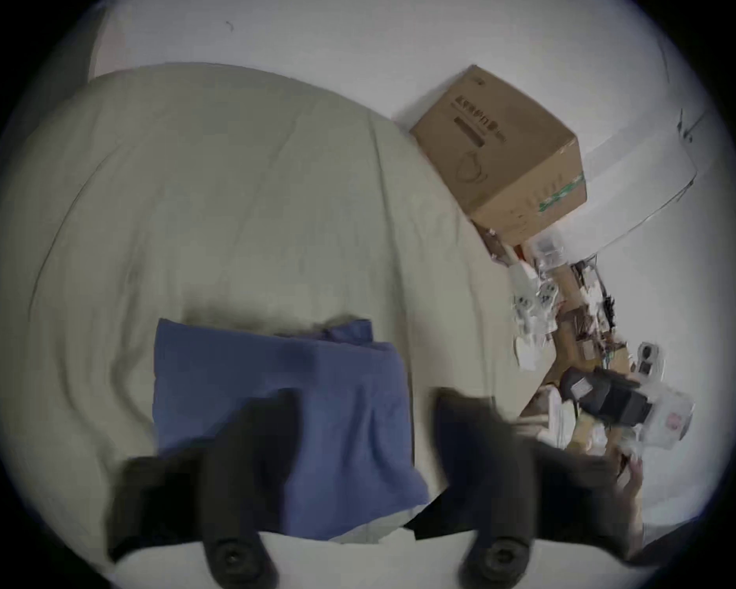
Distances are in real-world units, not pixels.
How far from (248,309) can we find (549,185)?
0.921 meters

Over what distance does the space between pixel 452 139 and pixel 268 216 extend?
2.767ft

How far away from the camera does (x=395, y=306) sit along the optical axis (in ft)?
0.959

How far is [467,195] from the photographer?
683 mm

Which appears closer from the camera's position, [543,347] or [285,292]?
[285,292]

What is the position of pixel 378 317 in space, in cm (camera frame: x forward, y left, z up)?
(26.8, -1.3, -2.8)

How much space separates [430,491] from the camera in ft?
0.642

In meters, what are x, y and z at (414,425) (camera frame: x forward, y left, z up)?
(0.227, -0.055, -0.151)

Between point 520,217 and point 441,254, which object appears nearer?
point 441,254

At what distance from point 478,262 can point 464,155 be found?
18.02 inches

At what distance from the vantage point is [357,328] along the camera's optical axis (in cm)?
23.0

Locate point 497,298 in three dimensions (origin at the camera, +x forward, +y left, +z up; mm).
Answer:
(529, -344, -9)

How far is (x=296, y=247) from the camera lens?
0.803 feet

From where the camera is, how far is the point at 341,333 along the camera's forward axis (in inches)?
8.68

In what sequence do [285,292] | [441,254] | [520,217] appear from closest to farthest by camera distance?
1. [285,292]
2. [441,254]
3. [520,217]

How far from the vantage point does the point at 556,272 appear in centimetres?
107.7

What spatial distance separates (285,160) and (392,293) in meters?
0.270

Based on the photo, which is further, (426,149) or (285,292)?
(426,149)

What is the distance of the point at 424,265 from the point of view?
377 millimetres

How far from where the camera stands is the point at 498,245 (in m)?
0.782

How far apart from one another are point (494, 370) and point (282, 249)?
417 mm

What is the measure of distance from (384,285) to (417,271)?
0.284 feet

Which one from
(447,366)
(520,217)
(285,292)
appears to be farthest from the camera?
(520,217)
